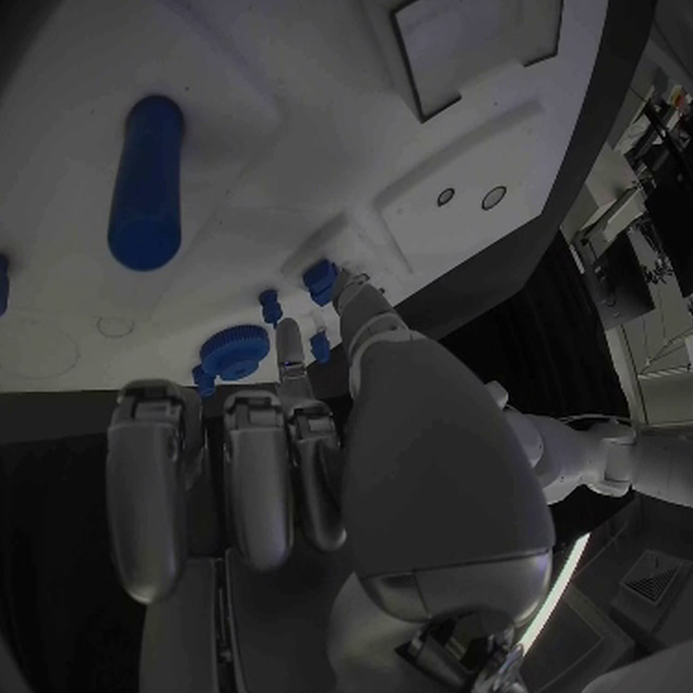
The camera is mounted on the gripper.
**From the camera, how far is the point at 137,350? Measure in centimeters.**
14.0 cm or so.

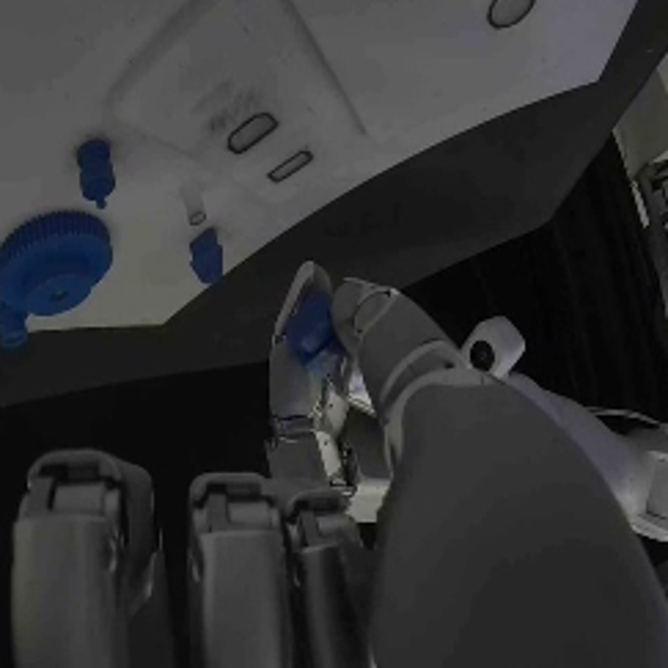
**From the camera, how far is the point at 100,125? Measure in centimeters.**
12.2 cm or so.

